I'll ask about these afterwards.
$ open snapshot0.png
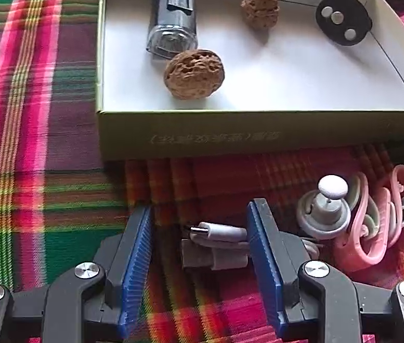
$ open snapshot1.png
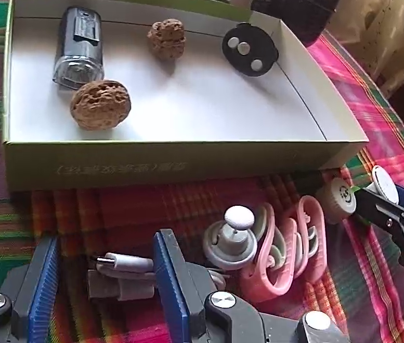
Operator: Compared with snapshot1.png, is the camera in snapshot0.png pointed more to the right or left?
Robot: Left
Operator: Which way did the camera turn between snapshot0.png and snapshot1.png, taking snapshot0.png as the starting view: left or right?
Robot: Right
